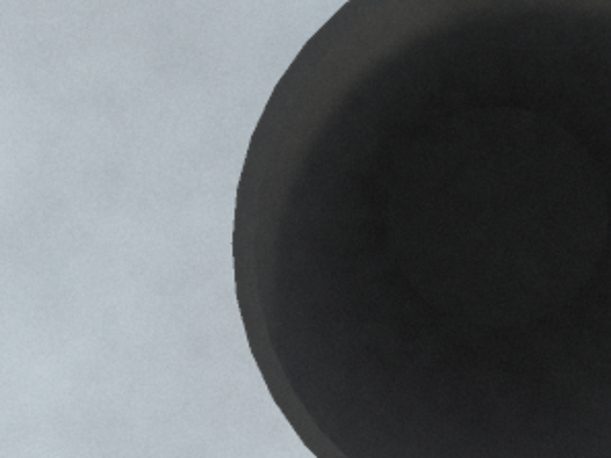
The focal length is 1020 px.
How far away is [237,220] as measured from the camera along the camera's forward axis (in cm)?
13.9

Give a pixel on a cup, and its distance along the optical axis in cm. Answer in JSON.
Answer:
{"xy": [548, 243], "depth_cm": 24.0}

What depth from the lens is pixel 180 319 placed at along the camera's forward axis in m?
0.256

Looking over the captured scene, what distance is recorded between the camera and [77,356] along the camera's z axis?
0.853 ft

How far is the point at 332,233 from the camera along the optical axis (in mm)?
185

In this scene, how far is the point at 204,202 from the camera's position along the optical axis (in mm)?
254
